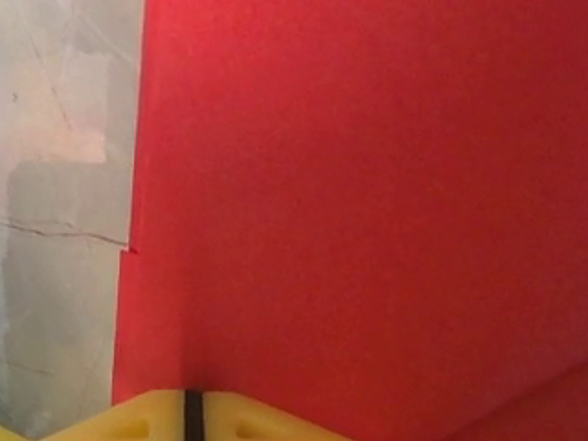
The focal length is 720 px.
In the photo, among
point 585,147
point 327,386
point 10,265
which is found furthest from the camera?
point 10,265

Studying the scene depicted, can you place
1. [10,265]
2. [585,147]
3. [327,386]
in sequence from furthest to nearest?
[10,265] → [327,386] → [585,147]

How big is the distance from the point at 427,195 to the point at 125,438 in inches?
1.60

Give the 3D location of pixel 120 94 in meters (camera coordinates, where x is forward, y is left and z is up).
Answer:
(0.082, 0.020, 0.015)

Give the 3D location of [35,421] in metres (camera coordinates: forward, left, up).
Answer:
(0.126, 0.046, -0.036)

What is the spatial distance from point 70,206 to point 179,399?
1.18 inches

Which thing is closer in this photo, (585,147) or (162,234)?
(585,147)

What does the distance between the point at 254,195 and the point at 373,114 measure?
17 mm

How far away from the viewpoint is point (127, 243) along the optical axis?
9.2 centimetres

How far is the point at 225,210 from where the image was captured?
7.9 centimetres

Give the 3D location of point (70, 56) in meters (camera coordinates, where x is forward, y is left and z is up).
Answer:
(0.084, 0.027, 0.020)

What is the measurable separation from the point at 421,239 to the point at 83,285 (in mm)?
54

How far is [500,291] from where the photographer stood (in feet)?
0.213

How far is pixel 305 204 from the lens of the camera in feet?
0.239

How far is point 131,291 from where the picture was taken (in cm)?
9.4

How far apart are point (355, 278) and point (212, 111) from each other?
22 mm

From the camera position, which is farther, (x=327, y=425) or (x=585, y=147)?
(x=327, y=425)

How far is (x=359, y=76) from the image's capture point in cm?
6.4

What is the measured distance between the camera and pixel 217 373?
0.089 metres

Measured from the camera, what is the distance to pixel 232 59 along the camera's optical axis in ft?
0.231

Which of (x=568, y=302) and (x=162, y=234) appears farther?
(x=162, y=234)

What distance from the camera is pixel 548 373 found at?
66 mm
